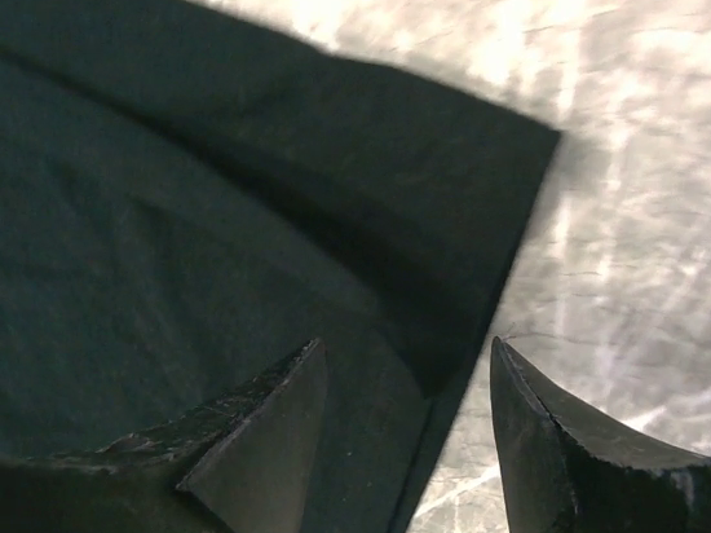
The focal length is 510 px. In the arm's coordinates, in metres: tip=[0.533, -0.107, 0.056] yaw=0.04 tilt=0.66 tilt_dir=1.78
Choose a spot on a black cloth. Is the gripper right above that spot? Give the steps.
Black cloth: pixel (228, 194)
Where the gripper would land: (423, 317)
Offset right in the picture: about -0.069 m
Offset up in the picture: about 0.044 m
Picture right, in the arm's axes = (cos(yaw), sin(yaw)) = (cos(0.04), sin(0.04)) = (0.999, 0.040)
Picture up, in the arm's axes = (-sin(yaw), cos(yaw)) = (-0.040, 0.999)
Move = offset right * picture right + offset up * picture up = -0.069 * (0.999, 0.040) + 0.044 * (-0.040, 0.999) = (-0.071, 0.041) m
Goal = tip + move = (0.533, -0.107) + (-0.071, 0.041) = (0.462, -0.066) m
Length of the move = sqrt((-0.071)^2 + 0.041^2) = 0.082 m
Lined up (within 0.02 m)? 0.082 >= 0.02, so no
